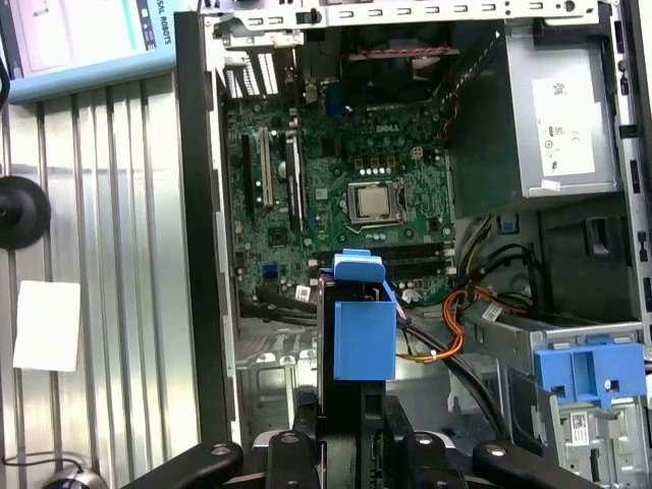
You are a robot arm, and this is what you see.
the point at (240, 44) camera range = 0.342 m
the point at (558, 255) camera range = 0.434 m
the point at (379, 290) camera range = 0.137 m
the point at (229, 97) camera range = 0.437 m
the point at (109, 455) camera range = 0.446 m
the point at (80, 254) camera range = 0.453 m
